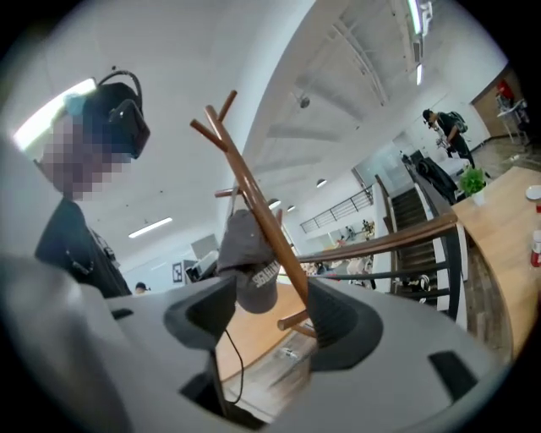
the cap at x=248, y=262 → the rack pole at x=253, y=203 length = 11 centimeters.
depth at the rack pole at x=253, y=203 = 24 centimeters.
the cap at x=248, y=262 z-depth = 20 centimeters.
the surface at x=332, y=265/the surface at x=248, y=135 farther from lens = The surface at x=332, y=265.
estimated depth of the surface at x=341, y=111 = 309 centimeters.
Distance (the surface at x=332, y=265, the surface at x=162, y=245) = 828 centimeters.
range the surface at x=341, y=111 to the surface at x=371, y=150 = 339 centimeters.
the surface at x=196, y=246 depth estimate = 400 centimeters.
